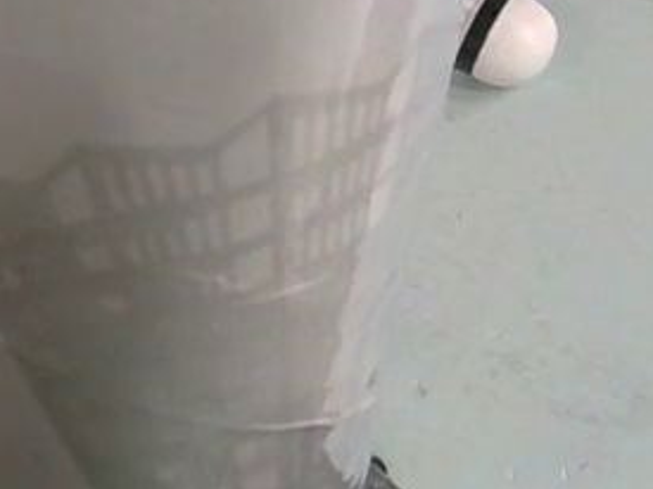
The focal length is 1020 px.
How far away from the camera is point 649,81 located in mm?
315

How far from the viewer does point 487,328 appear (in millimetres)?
294

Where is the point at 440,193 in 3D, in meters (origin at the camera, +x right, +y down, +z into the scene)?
(0.032, -0.014, 0.316)

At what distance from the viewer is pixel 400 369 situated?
29.5 centimetres

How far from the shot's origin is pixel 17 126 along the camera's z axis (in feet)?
0.206

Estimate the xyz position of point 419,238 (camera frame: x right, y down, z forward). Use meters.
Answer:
(0.026, -0.001, 0.311)

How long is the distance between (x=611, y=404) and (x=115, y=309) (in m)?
0.227

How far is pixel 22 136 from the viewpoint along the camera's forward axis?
63 mm

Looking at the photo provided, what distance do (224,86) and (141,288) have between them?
0.016m

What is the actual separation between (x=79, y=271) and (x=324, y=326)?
2.2 centimetres

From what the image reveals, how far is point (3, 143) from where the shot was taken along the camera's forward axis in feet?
0.207

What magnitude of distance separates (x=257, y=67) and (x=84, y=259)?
0.017 meters

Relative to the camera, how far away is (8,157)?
0.064m

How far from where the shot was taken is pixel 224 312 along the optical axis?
0.075 metres

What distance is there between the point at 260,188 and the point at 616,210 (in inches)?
9.61

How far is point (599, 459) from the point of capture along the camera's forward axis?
27.2 centimetres

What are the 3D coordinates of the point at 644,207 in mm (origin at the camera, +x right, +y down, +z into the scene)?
(85, -9, 299)
